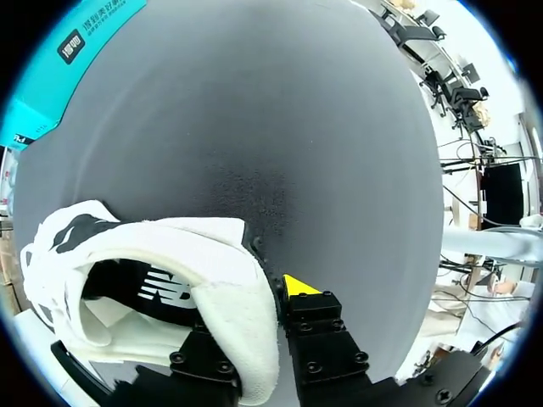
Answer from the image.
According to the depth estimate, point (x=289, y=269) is 6.3 inches from the camera.
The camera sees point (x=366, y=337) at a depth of 7.1 inches.
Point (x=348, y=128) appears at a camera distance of 7.0 inches.
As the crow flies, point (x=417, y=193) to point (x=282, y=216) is 8.5 inches.
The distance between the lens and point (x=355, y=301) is 6.9 inches.
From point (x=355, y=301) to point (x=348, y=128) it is 8.0 inches.
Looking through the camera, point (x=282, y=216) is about 6.3 inches away.
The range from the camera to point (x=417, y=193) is 7.9 inches.
